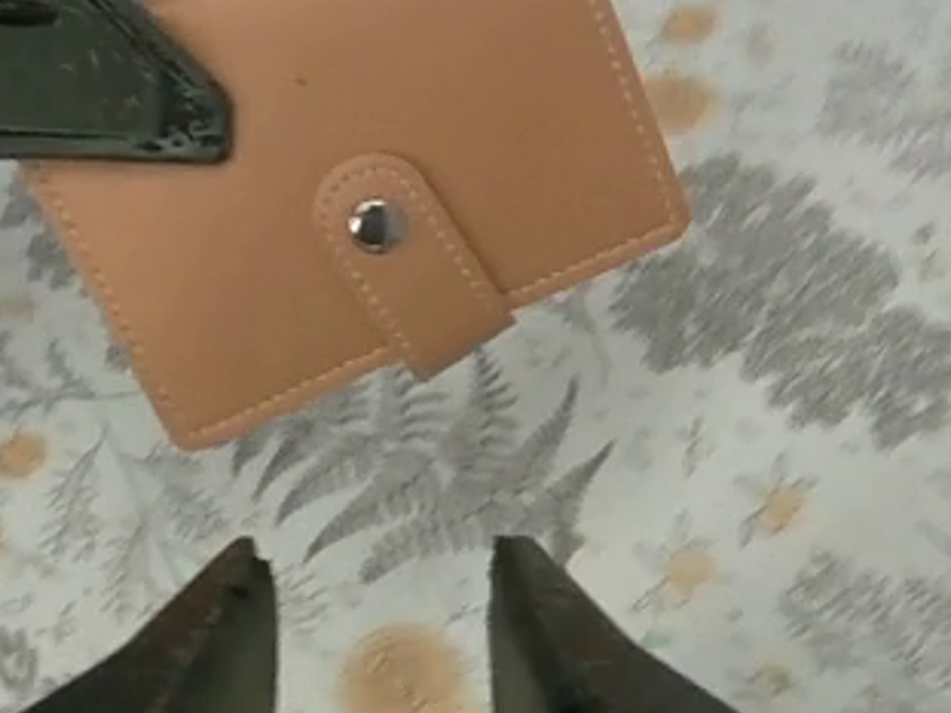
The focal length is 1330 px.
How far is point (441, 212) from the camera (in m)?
0.23
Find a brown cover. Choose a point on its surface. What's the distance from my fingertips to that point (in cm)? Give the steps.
Where the fingertips would meet: at (381, 570), depth ≈ 14.9 cm
Brown cover: at (408, 38), depth ≈ 22.4 cm
Ahead = object depth − fingertip depth = 22.4 − 14.9 = 7.5 cm
Right of the fingertips ≈ 0.4 cm
Down from the fingertips ≈ -8.1 cm
Straight-line distance = √(ahead² + right² + down²) = √(7.5² + 0.4² + (-8.1)²) = 11.0 cm
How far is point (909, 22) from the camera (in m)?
0.49
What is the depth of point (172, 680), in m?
0.10
